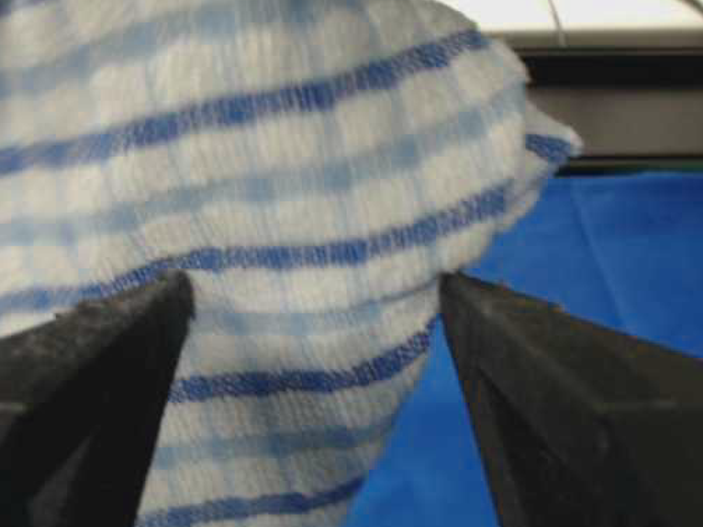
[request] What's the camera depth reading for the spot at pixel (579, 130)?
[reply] Roughly 70.1cm
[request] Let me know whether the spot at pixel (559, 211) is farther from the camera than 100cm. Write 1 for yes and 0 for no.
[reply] 0
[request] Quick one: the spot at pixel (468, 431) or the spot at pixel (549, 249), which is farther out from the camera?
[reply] The spot at pixel (549, 249)
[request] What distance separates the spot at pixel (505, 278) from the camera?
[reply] Roughly 55.5cm
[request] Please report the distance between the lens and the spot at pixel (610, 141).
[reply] Roughly 68.8cm
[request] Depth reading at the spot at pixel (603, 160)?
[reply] Roughly 63.8cm
